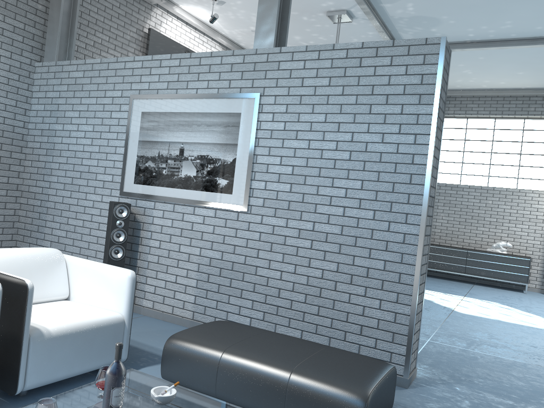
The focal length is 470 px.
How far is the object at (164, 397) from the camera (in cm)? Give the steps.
Edges: (150, 392), (176, 392)
True size ~ 11.1 cm
Size in pixels = 176 - 150 = 26 px
Distance = focal length * true size / size in pixels = 470 * 11.1 / 26 = 200.7 cm
